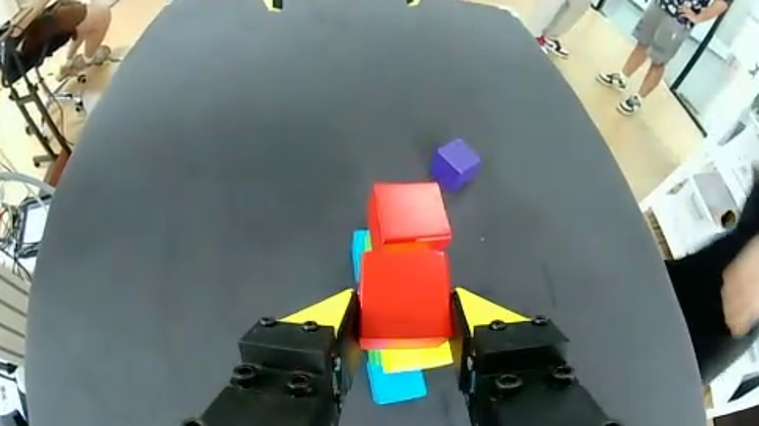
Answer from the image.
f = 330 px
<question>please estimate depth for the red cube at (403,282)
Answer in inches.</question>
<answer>The red cube at (403,282) lies at roughly 3.8 inches from the camera.</answer>
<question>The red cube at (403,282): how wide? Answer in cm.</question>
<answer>From the image, the width of the red cube at (403,282) is estimated at 2.7 centimetres.</answer>
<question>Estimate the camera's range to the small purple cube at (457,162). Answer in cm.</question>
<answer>The distance from the camera to the small purple cube at (457,162) is 28.5 centimetres.</answer>
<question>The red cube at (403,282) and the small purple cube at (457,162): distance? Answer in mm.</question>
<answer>As the crow flies, the red cube at (403,282) to the small purple cube at (457,162) is 197 millimetres.</answer>
